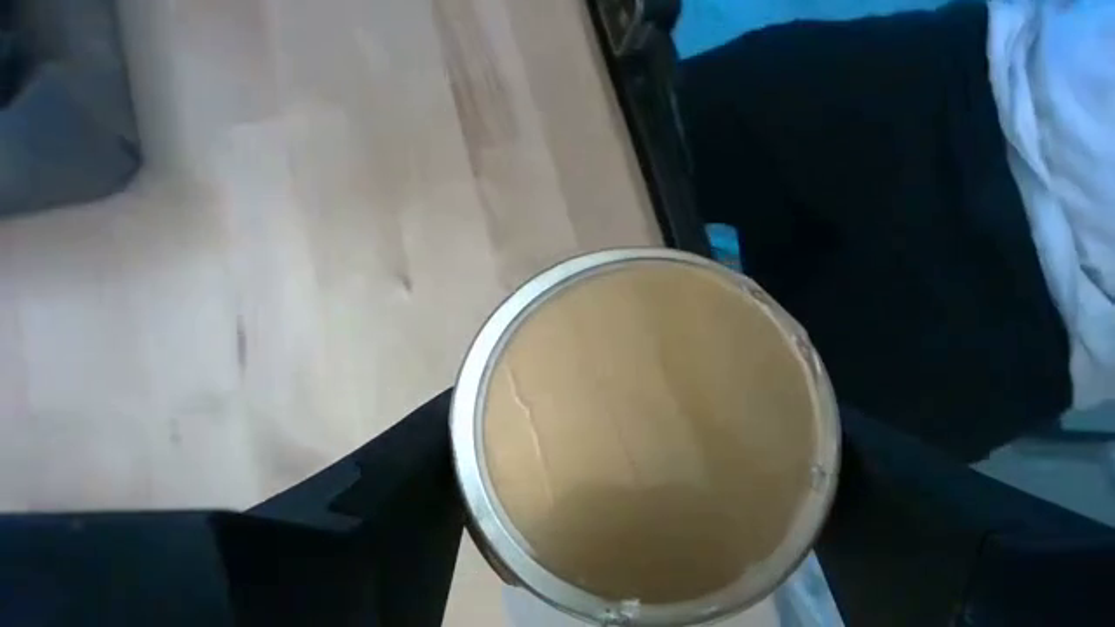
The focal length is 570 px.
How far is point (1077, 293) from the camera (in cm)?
45.3
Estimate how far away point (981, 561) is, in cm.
5.8
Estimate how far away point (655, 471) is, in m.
0.08
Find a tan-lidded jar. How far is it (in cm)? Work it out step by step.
Position in the image: (645, 432)
Endpoints: (452, 437), (840, 437)
Apparent span = 840 - 452 = 388 px
Physical span ≈ 5.7 cm
Distance = focal length * physical span / apparent span = 570 * 5.7 / 388 = 8.4 cm
